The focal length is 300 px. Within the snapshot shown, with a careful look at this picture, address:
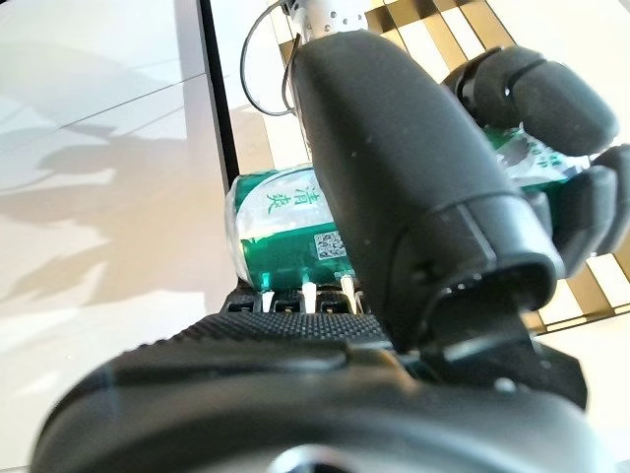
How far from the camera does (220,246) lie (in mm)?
312

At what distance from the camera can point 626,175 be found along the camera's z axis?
4.65 inches

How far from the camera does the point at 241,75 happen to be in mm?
367

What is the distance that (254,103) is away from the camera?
0.35m

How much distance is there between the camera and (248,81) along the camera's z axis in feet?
1.20

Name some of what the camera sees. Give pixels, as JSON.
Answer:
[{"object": "can", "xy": [282, 226]}]

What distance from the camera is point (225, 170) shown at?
340 mm
